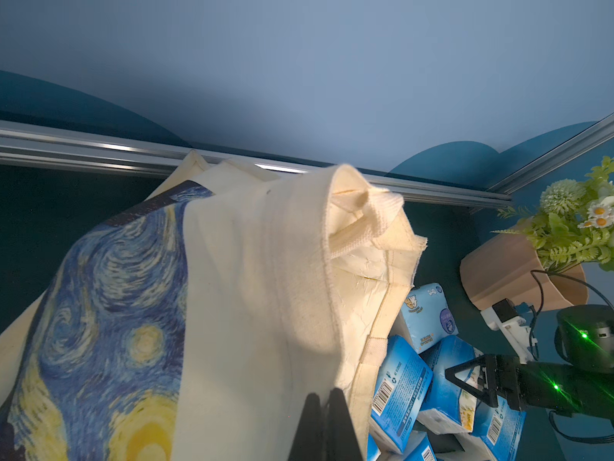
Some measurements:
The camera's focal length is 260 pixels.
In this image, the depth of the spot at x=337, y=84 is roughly 346 millimetres.
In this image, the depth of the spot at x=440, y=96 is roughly 393 millimetres.
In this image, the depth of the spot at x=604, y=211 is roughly 350 millimetres.
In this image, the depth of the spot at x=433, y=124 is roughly 448 millimetres.
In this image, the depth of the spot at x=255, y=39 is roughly 281 millimetres.
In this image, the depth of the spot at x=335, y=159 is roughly 481 millimetres.
